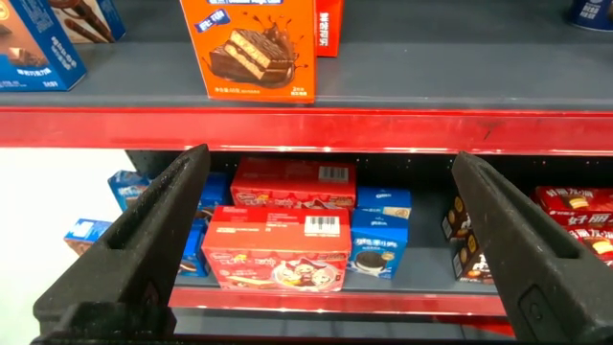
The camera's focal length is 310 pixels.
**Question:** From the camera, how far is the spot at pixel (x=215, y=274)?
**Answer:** 0.561 meters from the camera.

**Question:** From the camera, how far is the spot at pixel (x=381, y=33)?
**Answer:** 0.404 meters from the camera.

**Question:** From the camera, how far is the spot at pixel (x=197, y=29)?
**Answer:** 0.254 meters from the camera.

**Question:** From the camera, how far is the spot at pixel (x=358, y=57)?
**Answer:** 0.355 meters from the camera.

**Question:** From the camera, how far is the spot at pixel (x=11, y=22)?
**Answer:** 0.272 meters from the camera.

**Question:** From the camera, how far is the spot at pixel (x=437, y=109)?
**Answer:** 0.293 meters from the camera.

